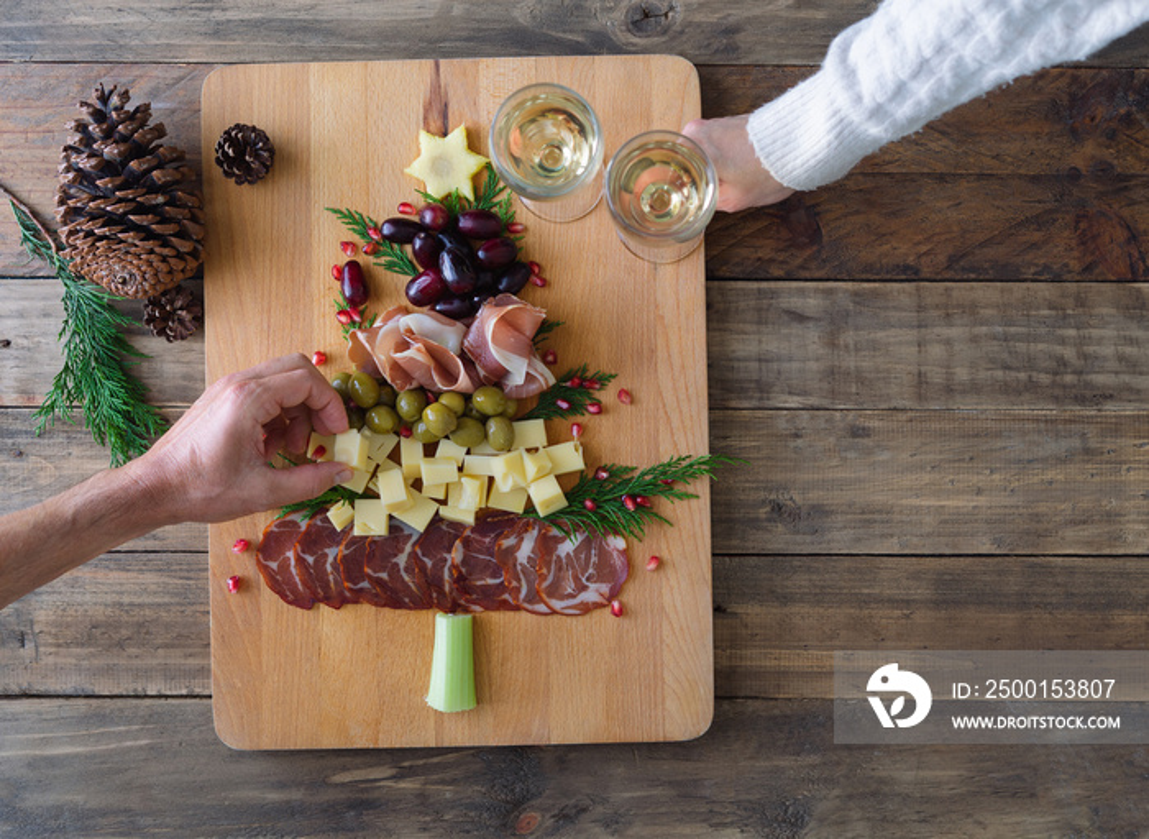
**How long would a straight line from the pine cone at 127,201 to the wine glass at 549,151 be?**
Approx. 245 millimetres.

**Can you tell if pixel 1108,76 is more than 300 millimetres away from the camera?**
Yes.

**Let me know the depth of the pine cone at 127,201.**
Approx. 576 millimetres.

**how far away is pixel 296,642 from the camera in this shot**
Approx. 621 millimetres.

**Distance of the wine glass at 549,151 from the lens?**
Approx. 596 millimetres.

